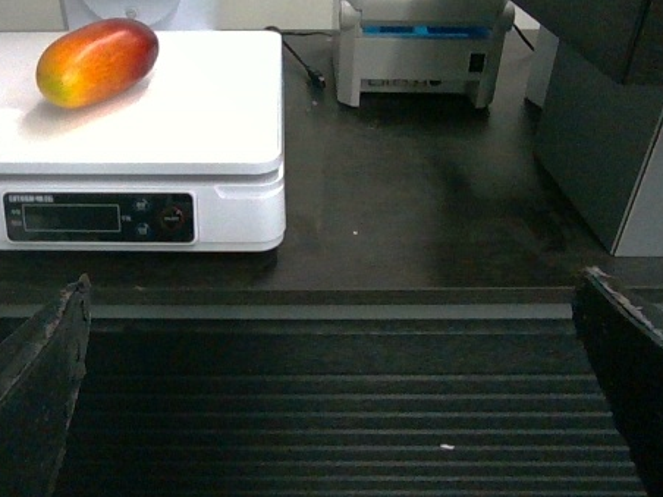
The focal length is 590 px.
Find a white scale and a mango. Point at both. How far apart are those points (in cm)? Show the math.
White scale: at (40, 188), depth ≈ 40.1 cm
Mango: at (101, 57), depth ≈ 44.5 cm
Gap in the image plane ≈ 10.1 cm
Depth gap = 44.5 − 40.1 = 4.4 cm
Straight-line distance = √(gap in the image plane² + depth gap²) = √(10.1² + 4.4²) = 11.0 cm
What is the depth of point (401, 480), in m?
0.511
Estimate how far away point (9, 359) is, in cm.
8.0
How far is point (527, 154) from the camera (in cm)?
58.3
